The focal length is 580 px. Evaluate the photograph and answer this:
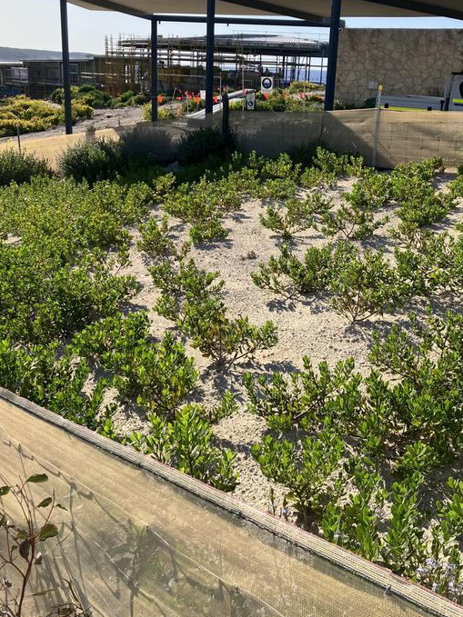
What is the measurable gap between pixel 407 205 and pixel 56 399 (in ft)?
20.4

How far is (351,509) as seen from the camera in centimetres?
280

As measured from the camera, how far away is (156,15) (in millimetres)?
22616

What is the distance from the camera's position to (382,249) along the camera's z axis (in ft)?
19.6

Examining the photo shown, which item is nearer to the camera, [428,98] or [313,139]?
[313,139]

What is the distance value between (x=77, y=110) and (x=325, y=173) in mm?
28131

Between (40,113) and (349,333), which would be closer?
(349,333)

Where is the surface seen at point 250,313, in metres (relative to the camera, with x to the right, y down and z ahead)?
(0.20, 0.05, 6.00)

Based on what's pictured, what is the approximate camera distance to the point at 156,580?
202 cm

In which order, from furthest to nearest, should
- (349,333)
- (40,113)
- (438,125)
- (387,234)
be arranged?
(40,113) → (438,125) → (387,234) → (349,333)

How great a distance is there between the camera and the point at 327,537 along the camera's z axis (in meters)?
2.77

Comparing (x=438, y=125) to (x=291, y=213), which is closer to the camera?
(x=291, y=213)

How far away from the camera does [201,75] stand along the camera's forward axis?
1703 inches

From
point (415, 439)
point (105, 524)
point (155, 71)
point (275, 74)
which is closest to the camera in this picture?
point (105, 524)

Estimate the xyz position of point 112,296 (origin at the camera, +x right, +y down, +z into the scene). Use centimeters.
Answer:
(-120, -12, 590)

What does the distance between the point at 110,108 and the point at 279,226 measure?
35.5 m

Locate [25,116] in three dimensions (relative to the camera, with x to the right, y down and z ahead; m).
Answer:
(-13.13, -12.29, 37.13)

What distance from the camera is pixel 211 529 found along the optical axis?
77.1 inches

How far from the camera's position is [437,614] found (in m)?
1.58

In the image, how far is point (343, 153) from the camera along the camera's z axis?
12658mm

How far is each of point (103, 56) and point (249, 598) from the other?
2401 inches

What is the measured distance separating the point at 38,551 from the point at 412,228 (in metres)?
6.13

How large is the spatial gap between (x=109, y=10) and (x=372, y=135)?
45.6 feet
